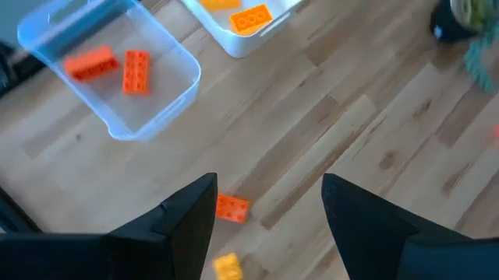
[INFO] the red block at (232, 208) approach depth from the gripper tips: 0.20 metres
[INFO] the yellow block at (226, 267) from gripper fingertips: 0.29 metres
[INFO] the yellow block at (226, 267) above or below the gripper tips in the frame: Below
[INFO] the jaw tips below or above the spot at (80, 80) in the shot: Below
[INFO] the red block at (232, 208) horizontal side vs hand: Left
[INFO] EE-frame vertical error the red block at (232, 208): Down 0.15 metres
